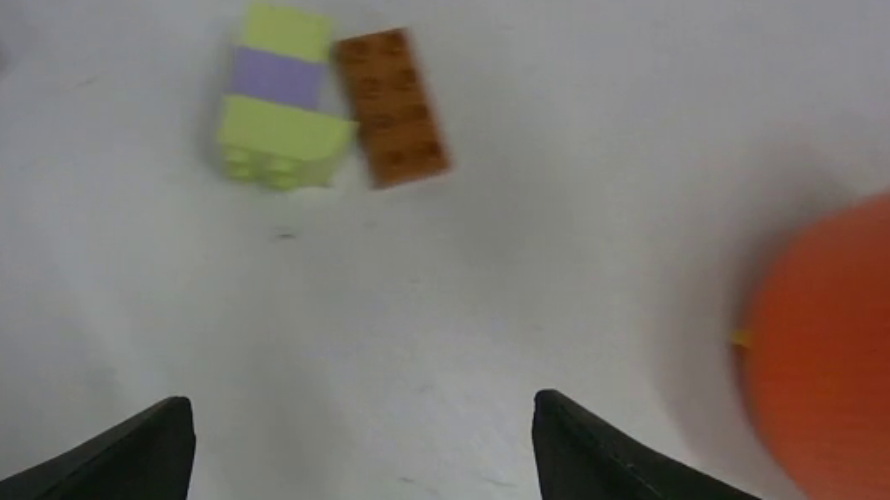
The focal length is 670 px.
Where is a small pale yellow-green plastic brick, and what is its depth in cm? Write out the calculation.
Location: (276, 29)
Edges: (244, 21), (330, 40)
Span in the image = sqrt((330 - 244)^2 + (40 - 21)^2) = 88 px
Actual span ≈ 3.2 cm
Depth = focal length * actual span / span in the image = 670 * 3.2 / 88 = 24.4 cm
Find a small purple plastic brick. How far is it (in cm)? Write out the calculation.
Location: (279, 80)
Edges: (233, 69), (321, 87)
Span in the image = sqrt((321 - 233)^2 + (87 - 69)^2) = 90 px
Actual span ≈ 3.2 cm
Depth = focal length * actual span / span in the image = 670 * 3.2 / 90 = 23.8 cm
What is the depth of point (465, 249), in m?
0.281
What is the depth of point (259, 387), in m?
0.261
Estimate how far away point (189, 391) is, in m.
0.256
